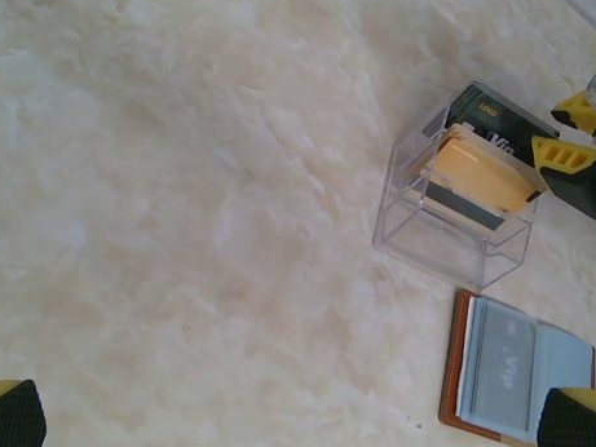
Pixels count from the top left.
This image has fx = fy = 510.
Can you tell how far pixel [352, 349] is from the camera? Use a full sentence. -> In camera coordinates, pixel [352, 349] has a depth of 35.3 cm.
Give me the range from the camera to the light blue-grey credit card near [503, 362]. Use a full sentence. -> The range from the camera to the light blue-grey credit card near [503, 362] is 39.5 cm.
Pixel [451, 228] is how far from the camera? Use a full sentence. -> The photo places pixel [451, 228] at a depth of 39.8 cm.
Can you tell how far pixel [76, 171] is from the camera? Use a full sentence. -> Pixel [76, 171] has a depth from the camera of 30.1 cm.
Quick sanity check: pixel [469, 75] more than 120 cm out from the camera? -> no
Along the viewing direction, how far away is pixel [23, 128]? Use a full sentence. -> Judging by eye, pixel [23, 128] is 29.3 cm from the camera.
